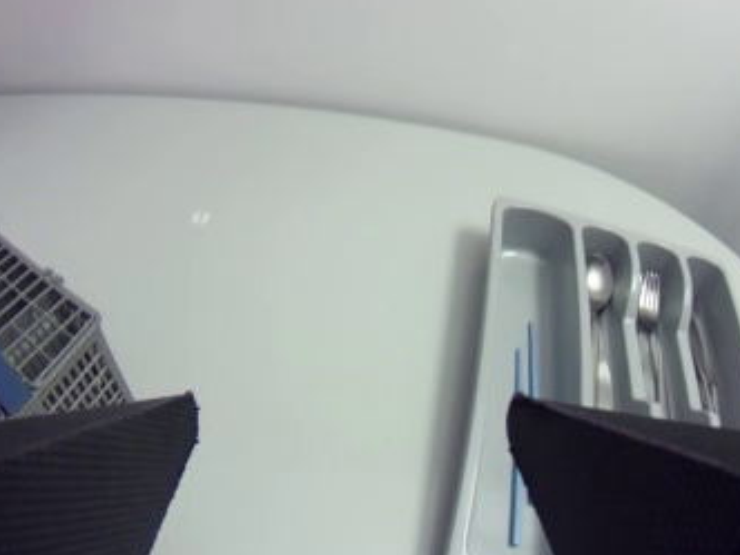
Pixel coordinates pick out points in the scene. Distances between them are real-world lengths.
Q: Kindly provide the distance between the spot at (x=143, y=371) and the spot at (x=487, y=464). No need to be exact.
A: 28 centimetres
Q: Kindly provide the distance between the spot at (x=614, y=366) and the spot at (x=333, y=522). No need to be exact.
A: 29 centimetres
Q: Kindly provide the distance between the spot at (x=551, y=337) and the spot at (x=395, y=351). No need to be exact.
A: 15 centimetres
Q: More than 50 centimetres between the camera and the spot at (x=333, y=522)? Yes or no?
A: no
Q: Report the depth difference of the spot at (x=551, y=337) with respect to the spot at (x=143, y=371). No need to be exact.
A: 6 centimetres
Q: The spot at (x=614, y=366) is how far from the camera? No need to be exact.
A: 43 centimetres
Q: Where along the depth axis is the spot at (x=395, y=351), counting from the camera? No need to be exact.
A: 43 centimetres
